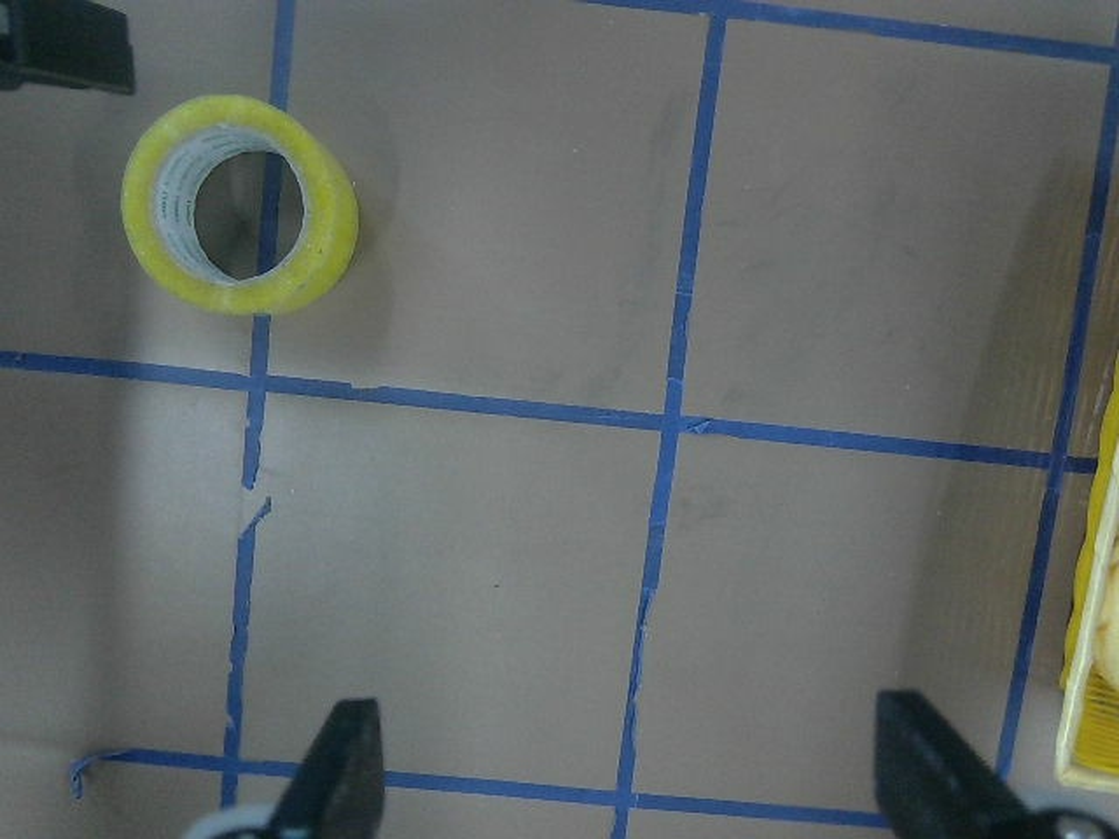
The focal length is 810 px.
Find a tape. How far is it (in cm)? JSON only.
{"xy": [212, 130], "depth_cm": 42.2}
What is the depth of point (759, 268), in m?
0.478
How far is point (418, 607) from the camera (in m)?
0.494
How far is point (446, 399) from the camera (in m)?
0.482
